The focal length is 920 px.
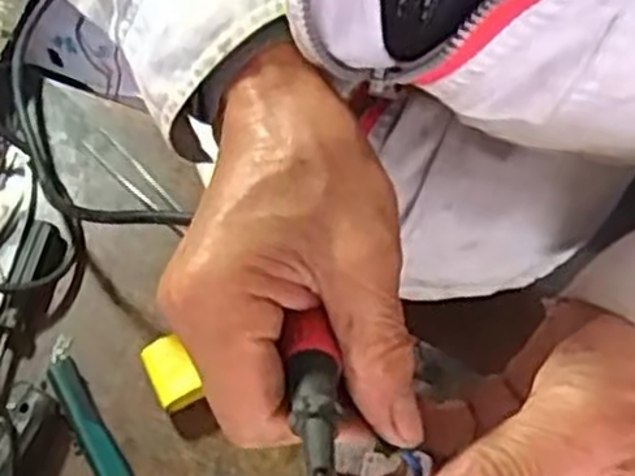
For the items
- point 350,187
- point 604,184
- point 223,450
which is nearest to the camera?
point 350,187

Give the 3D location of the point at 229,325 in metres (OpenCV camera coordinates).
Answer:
(-0.027, 0.026, 0.273)

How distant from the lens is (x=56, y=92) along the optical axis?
2.068 feet

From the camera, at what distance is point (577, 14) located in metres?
0.25

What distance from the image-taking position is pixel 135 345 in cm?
56.9

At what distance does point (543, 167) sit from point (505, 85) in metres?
0.13

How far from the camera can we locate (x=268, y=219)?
0.29 m

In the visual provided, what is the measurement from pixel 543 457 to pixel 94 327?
34.7cm

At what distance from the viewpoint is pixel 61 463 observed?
538 mm

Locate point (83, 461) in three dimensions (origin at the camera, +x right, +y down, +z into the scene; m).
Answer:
(-0.140, 0.133, 0.540)

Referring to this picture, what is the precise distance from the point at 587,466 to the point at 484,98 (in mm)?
115

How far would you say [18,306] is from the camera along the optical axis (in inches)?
22.00

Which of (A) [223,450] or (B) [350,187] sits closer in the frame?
(B) [350,187]

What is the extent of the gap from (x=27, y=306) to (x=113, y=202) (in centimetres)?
9.0

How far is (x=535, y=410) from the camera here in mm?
299

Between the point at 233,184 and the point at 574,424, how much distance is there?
127mm

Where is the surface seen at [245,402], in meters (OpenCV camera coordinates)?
(-0.023, 0.050, 0.282)

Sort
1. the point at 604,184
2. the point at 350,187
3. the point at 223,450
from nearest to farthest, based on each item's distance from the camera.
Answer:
the point at 350,187 < the point at 604,184 < the point at 223,450

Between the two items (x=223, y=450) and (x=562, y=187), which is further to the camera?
(x=223, y=450)

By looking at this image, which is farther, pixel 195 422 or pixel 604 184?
pixel 195 422

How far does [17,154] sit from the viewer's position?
1.998 feet

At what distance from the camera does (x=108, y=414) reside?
1.806 feet

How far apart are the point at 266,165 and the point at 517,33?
0.09 meters
